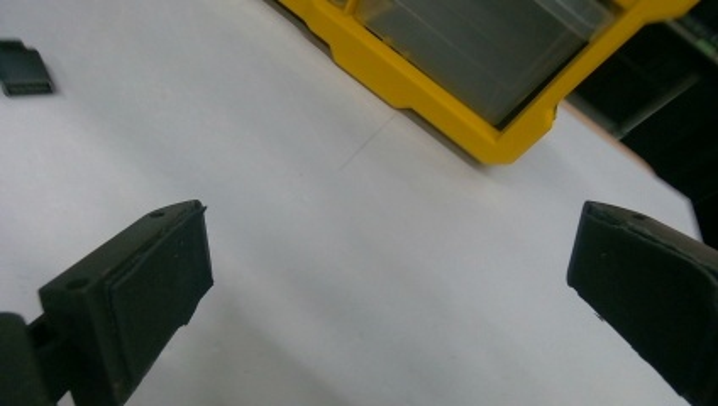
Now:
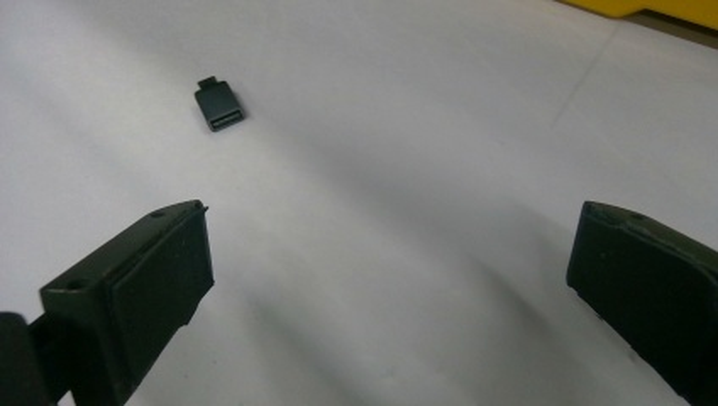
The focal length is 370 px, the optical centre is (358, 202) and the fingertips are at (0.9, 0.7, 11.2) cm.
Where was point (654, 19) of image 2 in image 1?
[416, 117]
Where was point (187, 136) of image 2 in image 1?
out of view
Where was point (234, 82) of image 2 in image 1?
[48, 54]
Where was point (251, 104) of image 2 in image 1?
[64, 81]
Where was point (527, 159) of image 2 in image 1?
[317, 190]
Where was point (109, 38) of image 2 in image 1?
out of view
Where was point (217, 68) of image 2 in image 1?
[31, 35]
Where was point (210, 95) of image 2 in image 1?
[13, 58]
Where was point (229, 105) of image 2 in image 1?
[36, 75]
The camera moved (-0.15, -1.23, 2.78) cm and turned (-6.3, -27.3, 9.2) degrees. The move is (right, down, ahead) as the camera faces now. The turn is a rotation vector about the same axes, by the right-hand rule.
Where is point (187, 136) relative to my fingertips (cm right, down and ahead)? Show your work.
Match in image 1: out of view, so can't triangulate
Depth ≈ 14.4 cm
Right of the camera = (x − centre x) × depth / focal length = (187 − 358) × 14.4 / 370 = -6.7 cm
Down from the camera = (y − centre y) × depth / focal length = (136 − 202) × 14.4 / 370 = -2.6 cm
Offset = (right, down, depth) − fingertips = (-6.7, -2.6, 14.4) − (0.9, 0.7, 11.2) = (-7.6, -3.3, 3.2) cm
Between the fingers? no
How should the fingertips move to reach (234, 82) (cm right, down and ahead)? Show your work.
Match in image 1: (48, 54)
Lens distortion: small, but the point shifts too little to triangulate reliably
Depth ≈ 15.9 cm
Right of the camera = (x − centre x) × depth / focal length = (234 − 358) × 15.9 / 370 = -5.3 cm
Down from the camera = (y − centre y) × depth / focal length = (82 − 202) × 15.9 / 370 = -5.2 cm
Offset = (right, down, depth) − fingertips = (-5.3, -5.2, 15.9) − (0.9, 0.7, 11.2) = (-6.2, -5.9, 4.7) cm
Between the fingers? no
